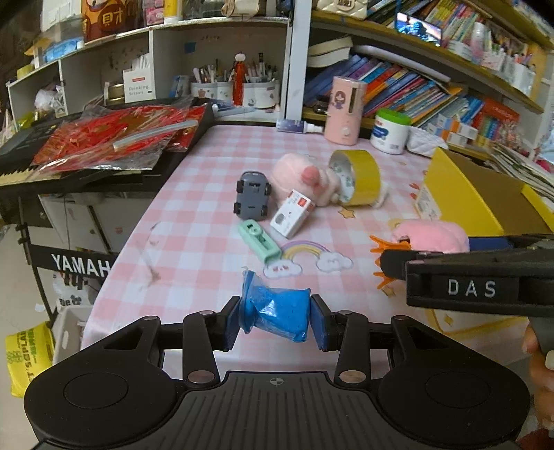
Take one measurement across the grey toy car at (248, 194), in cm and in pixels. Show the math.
True size ≈ 4.0 cm
Edges: (237, 193), (268, 198)
Size in pixels = √((268 − 237)² + (198 − 193)²) = 31 px
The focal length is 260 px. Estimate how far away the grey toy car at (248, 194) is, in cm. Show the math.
Depth = focal length × true size / size in pixels = 260 × 4.0 / 31 = 33.5 cm
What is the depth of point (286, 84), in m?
0.614
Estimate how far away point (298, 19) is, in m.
0.456
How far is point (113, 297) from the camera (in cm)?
24.1
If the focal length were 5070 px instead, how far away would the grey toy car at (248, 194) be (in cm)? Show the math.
Depth = focal length × true size / size in pixels = 5070 × 4.0 / 31 = 654.2 cm
